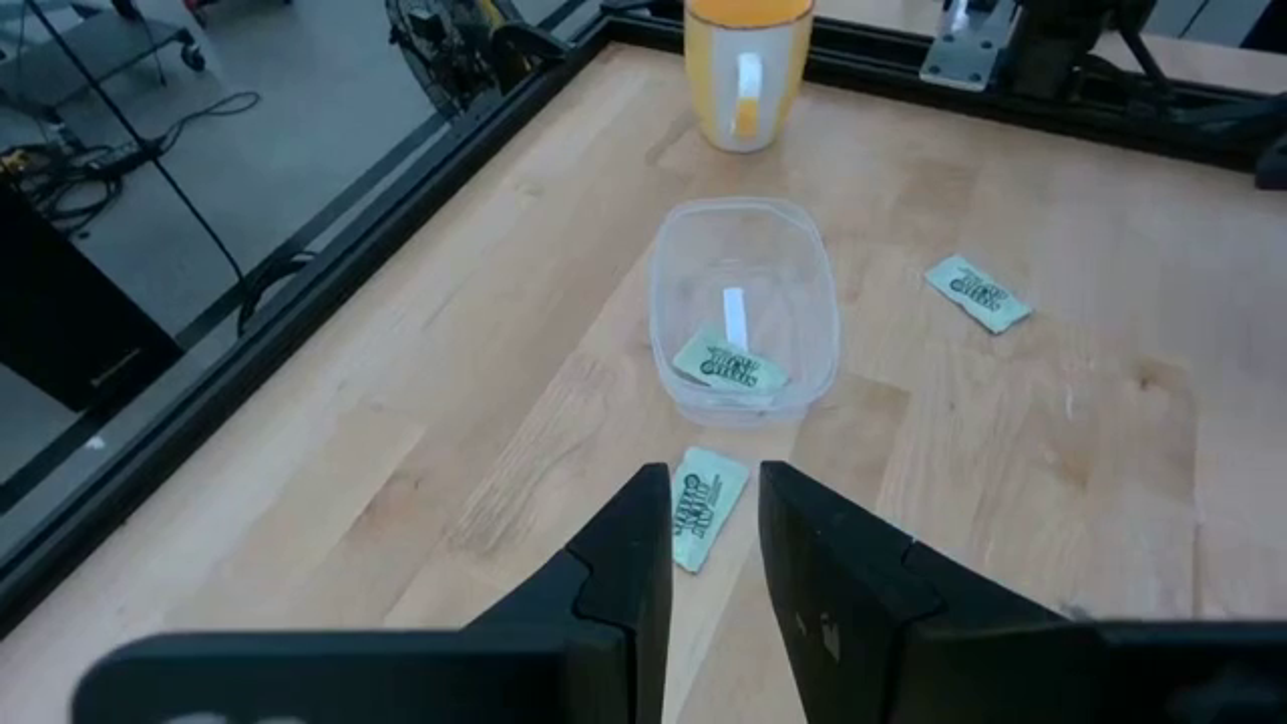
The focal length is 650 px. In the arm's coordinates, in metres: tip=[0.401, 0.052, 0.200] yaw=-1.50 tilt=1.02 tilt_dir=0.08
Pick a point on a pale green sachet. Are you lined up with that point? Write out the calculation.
Pale green sachet: at (958, 280)
Going straight down, the gripper lands at: (680, 719)
Offset right in the image: about 0.180 m
Offset up in the image: about 0.242 m
Image right, in the arm's axes = (cos(yaw), sin(yaw)) = (cos(-1.50), sin(-1.50)) = (0.071, -0.997)
Image up, in the arm's axes = (-sin(yaw), cos(yaw)) = (0.997, 0.071)
Move = offset right * image right + offset up * image up = 0.180 * (0.071, -0.997) + 0.242 * (0.997, 0.071) = (0.254, -0.162) m
Target = tip + move = (0.401, 0.052) + (0.254, -0.162) = (0.655, -0.110) m
Distance to move = sqrt(0.254^2 + (-0.162)^2) = 0.301 m
Lined up (within 0.02 m)? 0.301 >= 0.02, so no
